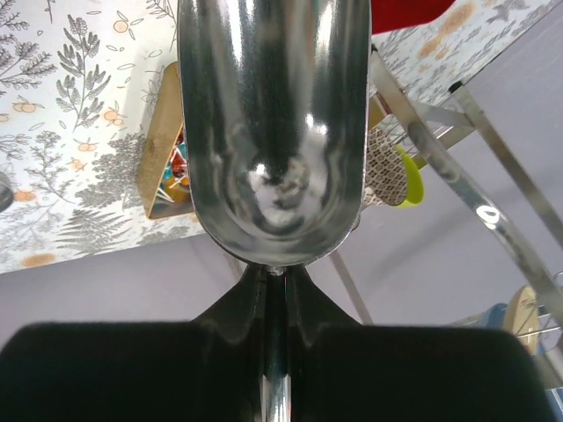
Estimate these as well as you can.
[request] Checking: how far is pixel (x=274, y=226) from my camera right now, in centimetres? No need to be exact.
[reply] 12
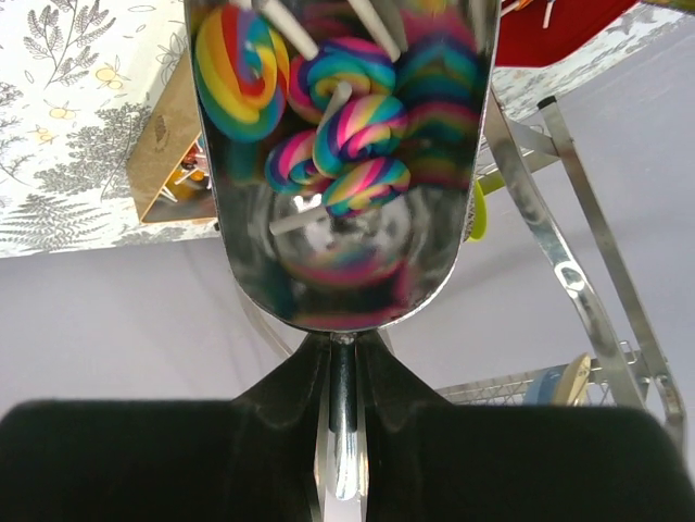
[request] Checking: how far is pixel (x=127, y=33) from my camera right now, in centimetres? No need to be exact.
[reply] 23
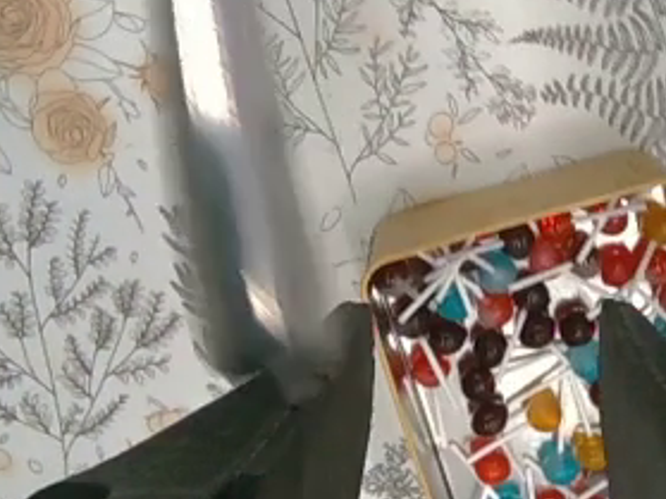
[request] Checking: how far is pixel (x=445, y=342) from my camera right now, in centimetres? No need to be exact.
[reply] 35
